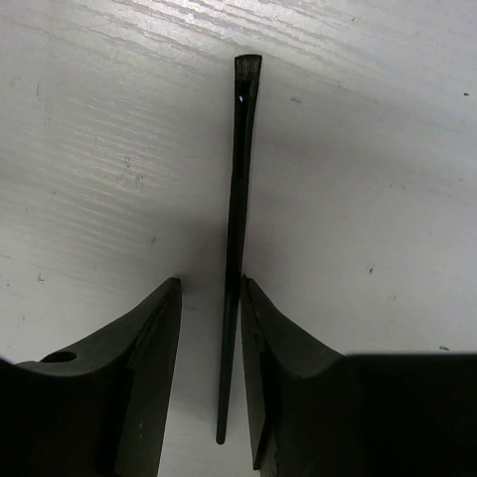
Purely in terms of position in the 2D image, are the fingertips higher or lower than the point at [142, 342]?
higher
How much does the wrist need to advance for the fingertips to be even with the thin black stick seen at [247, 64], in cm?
approximately 3.5cm
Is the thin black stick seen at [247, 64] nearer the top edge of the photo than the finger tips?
yes
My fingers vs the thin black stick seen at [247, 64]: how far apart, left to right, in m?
right by 0.012m
